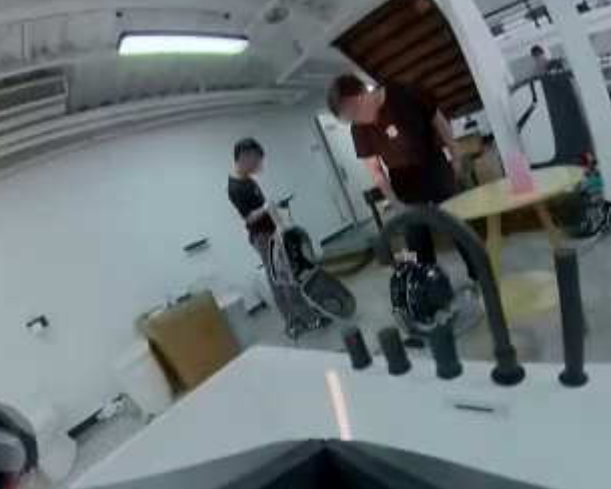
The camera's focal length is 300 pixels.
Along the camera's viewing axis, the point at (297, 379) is 0.69 m out.
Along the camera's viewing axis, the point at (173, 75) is 3.02 m out.
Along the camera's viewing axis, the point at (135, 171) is 2.99 m out.
